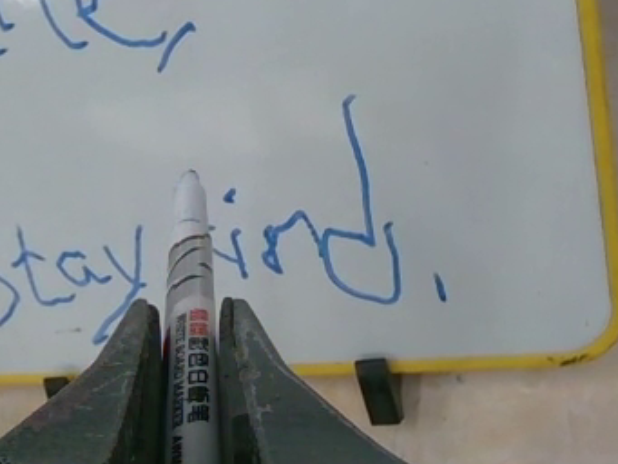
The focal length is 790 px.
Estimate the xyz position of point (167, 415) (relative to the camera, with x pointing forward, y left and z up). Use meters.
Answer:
(0.087, 0.016, -0.021)

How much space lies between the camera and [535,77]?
26.9cm

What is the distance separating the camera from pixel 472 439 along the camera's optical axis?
346 mm

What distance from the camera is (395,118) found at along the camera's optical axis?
0.287 meters

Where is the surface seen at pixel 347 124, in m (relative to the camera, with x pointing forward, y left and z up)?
(0.292, -0.013, 0.040)

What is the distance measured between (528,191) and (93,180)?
17.6 cm

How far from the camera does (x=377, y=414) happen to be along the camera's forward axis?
0.341 metres

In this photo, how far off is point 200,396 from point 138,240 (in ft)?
0.801

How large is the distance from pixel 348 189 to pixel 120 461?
9.29 inches

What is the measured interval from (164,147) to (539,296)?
0.156 m

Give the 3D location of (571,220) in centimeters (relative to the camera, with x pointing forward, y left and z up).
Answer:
(28.9, -9.2, 0.4)

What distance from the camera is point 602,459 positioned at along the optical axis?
1.079 feet

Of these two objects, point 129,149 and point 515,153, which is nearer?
point 515,153

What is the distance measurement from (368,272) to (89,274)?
0.130 meters

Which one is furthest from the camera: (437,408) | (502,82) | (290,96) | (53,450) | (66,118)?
(437,408)

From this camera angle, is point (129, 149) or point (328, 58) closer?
point (328, 58)

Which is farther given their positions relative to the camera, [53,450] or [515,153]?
[515,153]

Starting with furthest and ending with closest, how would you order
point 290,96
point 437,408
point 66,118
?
1. point 437,408
2. point 66,118
3. point 290,96

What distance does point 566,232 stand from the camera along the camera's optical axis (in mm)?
292

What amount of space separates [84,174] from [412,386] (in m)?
0.174

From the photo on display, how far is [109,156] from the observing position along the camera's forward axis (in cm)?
32.4

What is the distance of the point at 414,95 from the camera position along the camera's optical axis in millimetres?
281

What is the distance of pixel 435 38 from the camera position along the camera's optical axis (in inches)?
10.65
